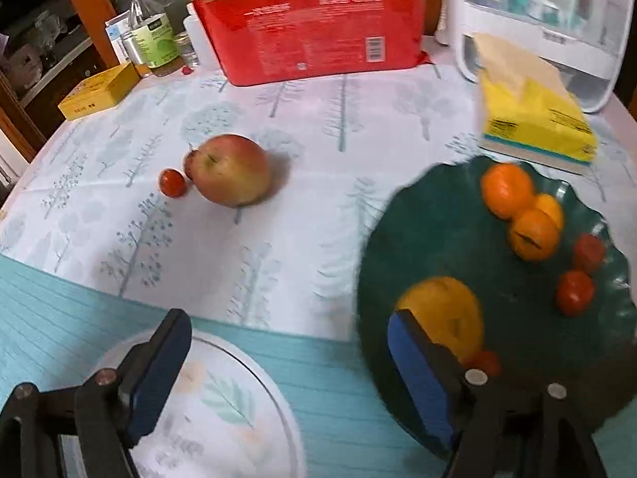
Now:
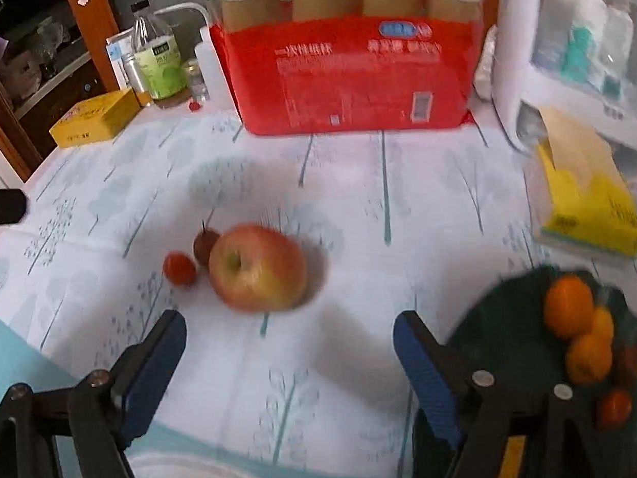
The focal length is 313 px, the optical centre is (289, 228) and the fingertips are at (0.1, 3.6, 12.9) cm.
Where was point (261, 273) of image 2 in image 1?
[230, 164]
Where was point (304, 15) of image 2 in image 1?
out of view
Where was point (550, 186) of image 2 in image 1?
[486, 97]
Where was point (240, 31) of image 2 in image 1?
[216, 0]
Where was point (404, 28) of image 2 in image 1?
out of view
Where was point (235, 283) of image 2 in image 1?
[210, 174]
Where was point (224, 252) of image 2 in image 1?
[202, 155]
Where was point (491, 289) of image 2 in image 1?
[426, 172]
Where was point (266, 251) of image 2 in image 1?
[236, 149]
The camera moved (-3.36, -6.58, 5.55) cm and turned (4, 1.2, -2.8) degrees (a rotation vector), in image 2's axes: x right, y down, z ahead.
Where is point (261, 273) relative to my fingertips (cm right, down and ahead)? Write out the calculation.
Match in image 1: (230, 164)
Lens distortion: small
With the camera's turn undone = (230, 164) rotated by (-4, -1.2, 2.8) degrees = (227, 183)
Parallax in y = 183 - 273 = -90 px
Pixels from centre = 183 - 228 = -45 px
Depth = (focal length * move down - pixels from centre * move ahead) / parallax = (313 * (-6.58) - (-45) * 5.55) / (-90) = (-2059.54 - (-249.75)) / (-90) = -1809.79 / (-90) = 20.1 cm
Right of the camera = (x - centre x) * depth / focal length = (261 - 289) * 20.1 / 313 = -1.8 cm
Down from the camera = (y - centre y) * depth / focal length = (273 - 228) * 20.1 / 313 = 2.9 cm
Offset = (right, down, depth) - fingertips = (-1.8, 2.9, 20.1) - (0.1, 3.6, 12.9) = (-1.9, -0.7, 7.2) cm
Between the fingers? no
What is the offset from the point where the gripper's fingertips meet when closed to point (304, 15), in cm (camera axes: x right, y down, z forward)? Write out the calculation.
Match in image 1: out of view, so can't triangulate
Estimated depth ≈ 24.2 cm
Right of the camera ≈ 1.4 cm
Down from the camera ≈ -19.9 cm
Offset = (right, down, depth) - fingertips = (1.4, -19.9, 24.2) - (0.1, 3.6, 12.9) = (1.3, -23.5, 11.3) cm
Between the fingers? no
